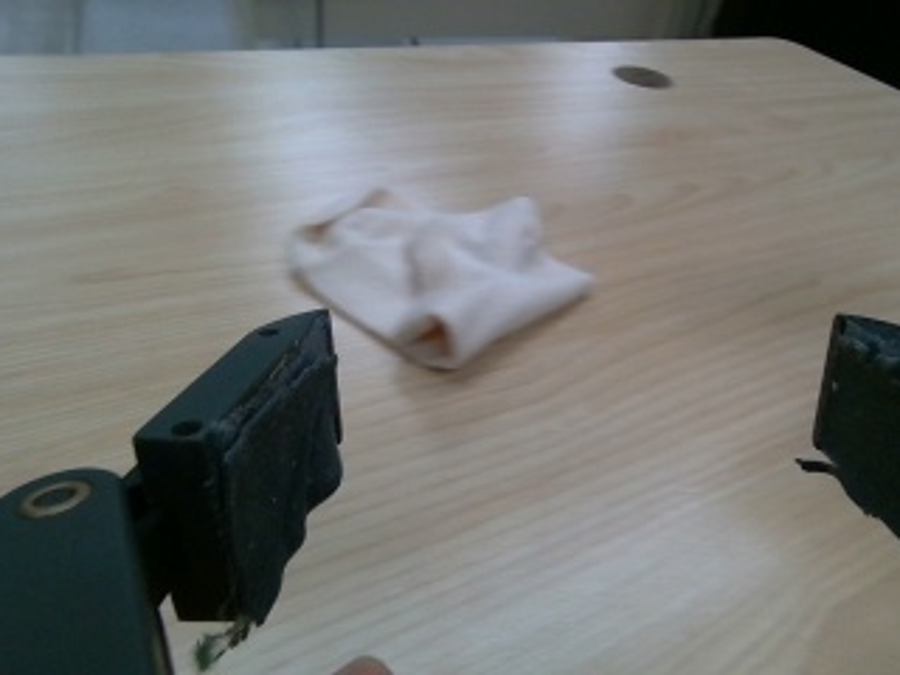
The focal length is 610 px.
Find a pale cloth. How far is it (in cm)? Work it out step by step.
Position in the image: (437, 277)
Edge pixels: (347, 314), (536, 208)
Apparent size = sqrt((536 - 347)^2 + (314 - 208)^2) = 217 px
Real size: about 9.1 cm
Depth = focal length * real size / apparent size = 610 * 9.1 / 217 = 25.6 cm
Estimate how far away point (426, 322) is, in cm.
20.6
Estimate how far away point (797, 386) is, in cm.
23.6
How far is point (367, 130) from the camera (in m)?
0.352
